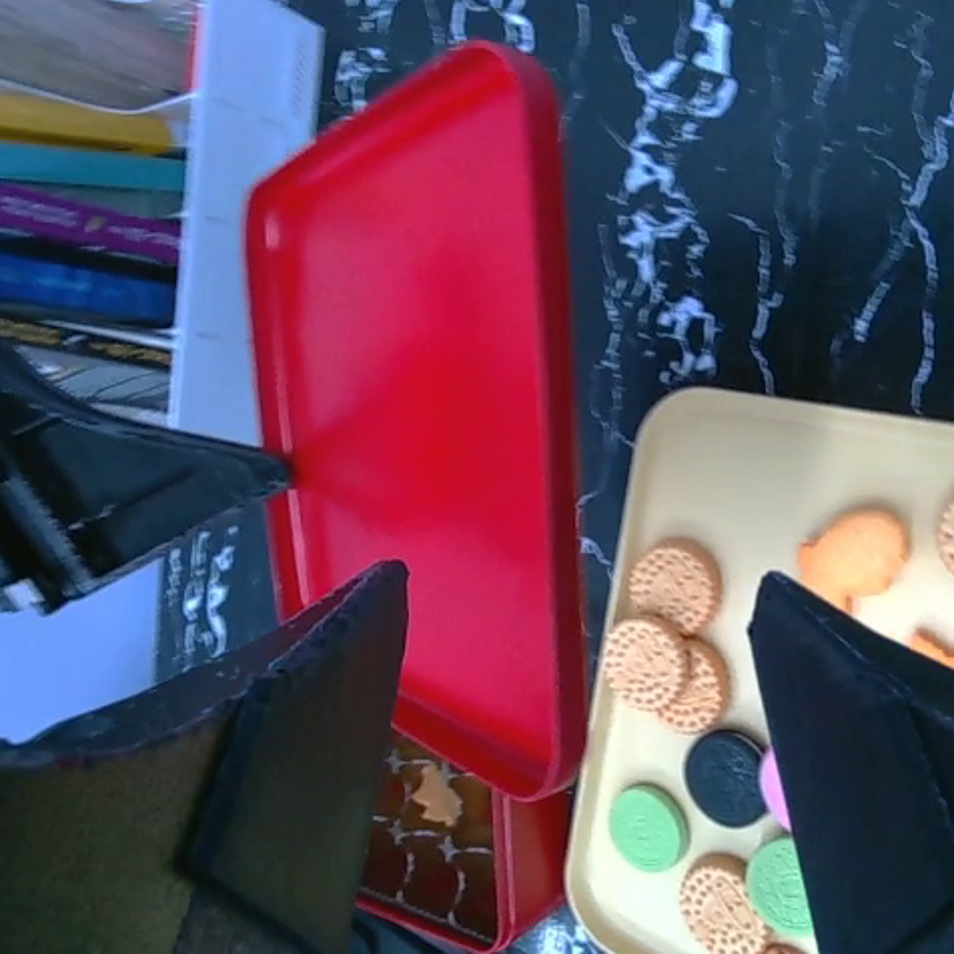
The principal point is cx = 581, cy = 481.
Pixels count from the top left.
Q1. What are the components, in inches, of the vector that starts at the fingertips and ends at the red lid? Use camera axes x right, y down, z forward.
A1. (-2.0, -3.2, 3.4)

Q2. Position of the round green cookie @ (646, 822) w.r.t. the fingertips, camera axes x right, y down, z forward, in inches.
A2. (1.4, 6.3, 10.3)

